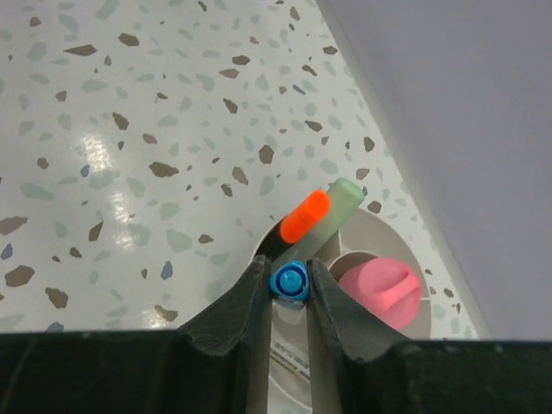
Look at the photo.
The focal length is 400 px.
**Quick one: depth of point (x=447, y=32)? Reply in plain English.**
Point (x=447, y=32) sits about 403 mm away.

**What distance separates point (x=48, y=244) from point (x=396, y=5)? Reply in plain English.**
approx 430 mm

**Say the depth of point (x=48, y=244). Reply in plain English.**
Somewhere near 311 mm.

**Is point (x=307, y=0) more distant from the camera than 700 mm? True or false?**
false

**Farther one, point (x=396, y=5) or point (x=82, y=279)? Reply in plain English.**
Point (x=396, y=5) is more distant.

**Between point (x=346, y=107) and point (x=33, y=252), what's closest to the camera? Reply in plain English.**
Point (x=33, y=252), by the look of it.

